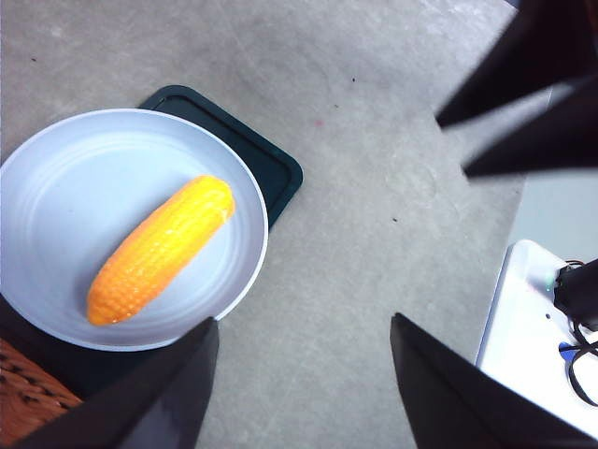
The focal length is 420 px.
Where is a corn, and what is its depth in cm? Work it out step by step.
Location: (171, 236)
Endpoints: (88, 319), (225, 182)
Size in pixels = sqrt((225 - 88)**2 + (319 - 182)**2) = 194 px
True size ~ 14.4 cm
Distance from the camera = focal length * true size / size in pixels = 420 * 14.4 / 194 = 31.2 cm
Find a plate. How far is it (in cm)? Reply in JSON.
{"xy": [84, 181], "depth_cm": 35.1}
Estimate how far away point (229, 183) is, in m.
0.377
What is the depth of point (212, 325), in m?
0.115
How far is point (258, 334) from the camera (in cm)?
34.8
